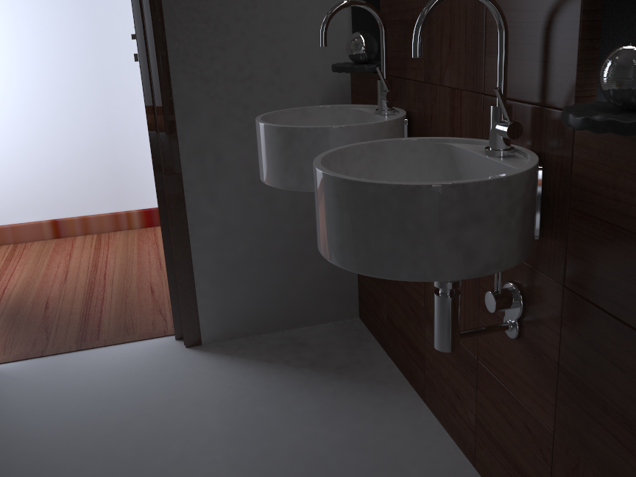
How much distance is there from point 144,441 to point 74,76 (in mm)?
2295

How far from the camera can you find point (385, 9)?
185 cm

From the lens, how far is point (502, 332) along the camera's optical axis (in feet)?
4.72

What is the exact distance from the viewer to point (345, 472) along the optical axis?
5.58 feet

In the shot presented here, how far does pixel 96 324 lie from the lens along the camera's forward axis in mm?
2614

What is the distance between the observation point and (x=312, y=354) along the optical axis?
230 centimetres

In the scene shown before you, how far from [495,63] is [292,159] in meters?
0.57

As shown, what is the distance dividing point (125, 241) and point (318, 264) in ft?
5.15

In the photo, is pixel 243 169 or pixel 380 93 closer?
pixel 380 93

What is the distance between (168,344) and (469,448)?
121cm

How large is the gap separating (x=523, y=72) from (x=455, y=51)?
291 millimetres

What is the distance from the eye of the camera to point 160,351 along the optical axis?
2.39m

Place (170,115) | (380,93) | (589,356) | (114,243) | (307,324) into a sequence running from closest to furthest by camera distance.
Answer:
(589,356) < (380,93) < (170,115) < (307,324) < (114,243)

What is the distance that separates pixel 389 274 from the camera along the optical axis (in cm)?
109

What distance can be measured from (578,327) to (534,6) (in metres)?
0.58

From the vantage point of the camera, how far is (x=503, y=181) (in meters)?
1.04

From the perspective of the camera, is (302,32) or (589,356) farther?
(302,32)

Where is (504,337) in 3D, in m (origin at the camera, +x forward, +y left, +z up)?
(1.43, -0.41, -0.22)

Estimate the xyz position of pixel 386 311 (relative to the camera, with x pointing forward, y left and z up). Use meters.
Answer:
(2.21, -0.23, -0.25)

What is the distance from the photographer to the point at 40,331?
2.59 m

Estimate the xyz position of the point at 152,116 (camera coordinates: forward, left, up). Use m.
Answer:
(2.20, 0.56, 0.41)

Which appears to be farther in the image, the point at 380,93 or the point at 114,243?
the point at 114,243

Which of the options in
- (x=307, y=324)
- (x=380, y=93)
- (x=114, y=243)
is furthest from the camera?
(x=114, y=243)
